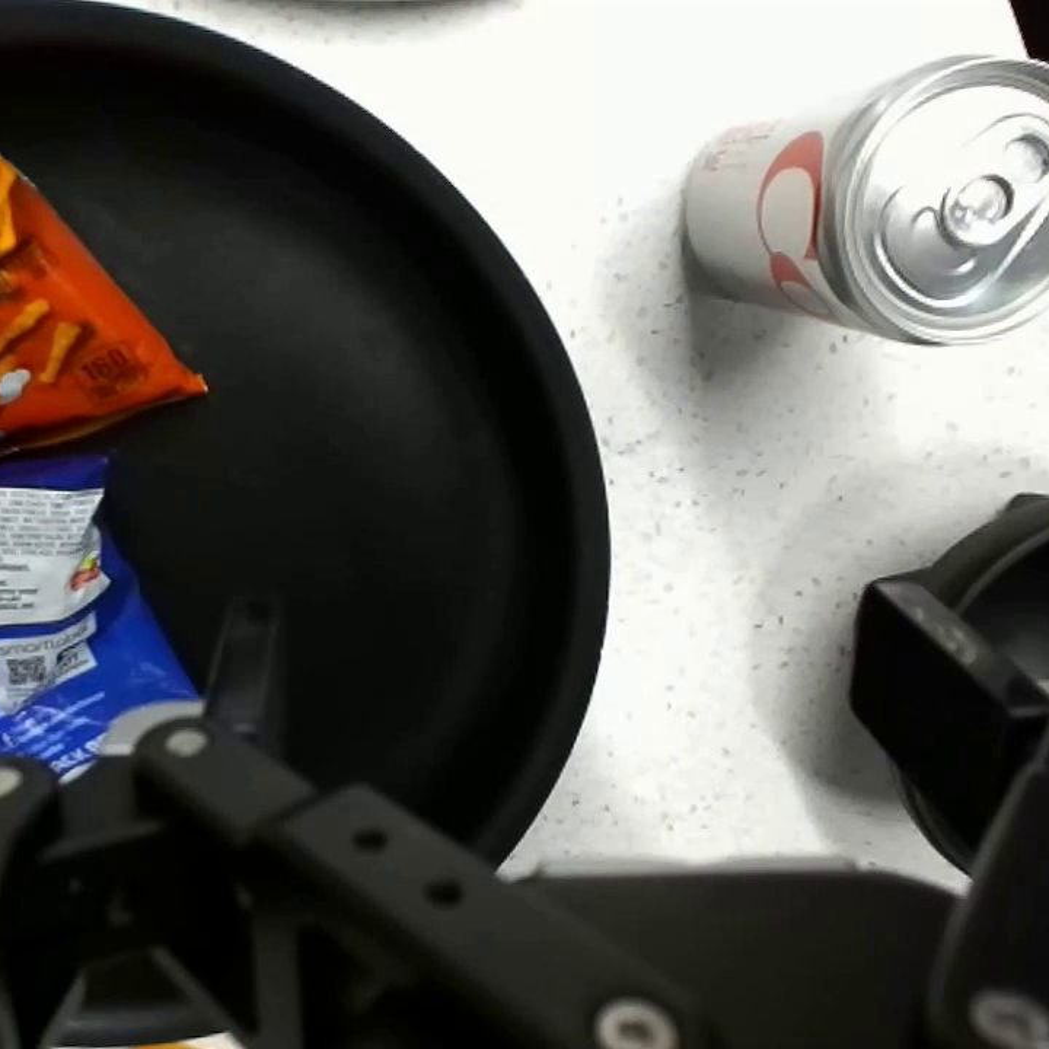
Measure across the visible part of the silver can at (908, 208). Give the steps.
Physical size ≈ 5.2 cm
Endpoints: (871, 92), (952, 343)
Size in pixels = √((952 − 871)² + (343 − 92)²) = 264 px
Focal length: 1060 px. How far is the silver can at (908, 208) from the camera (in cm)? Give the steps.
Depth = focal length × physical size ÷ size in pixels = 1060 × 5.2 ÷ 264 = 20.9 cm
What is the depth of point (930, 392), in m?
0.32
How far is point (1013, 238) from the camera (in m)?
0.21
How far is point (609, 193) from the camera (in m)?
0.30
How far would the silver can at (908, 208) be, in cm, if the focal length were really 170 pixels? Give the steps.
Depth = focal length × physical size ÷ size in pixels = 170 × 5.2 ÷ 264 = 3.3 cm
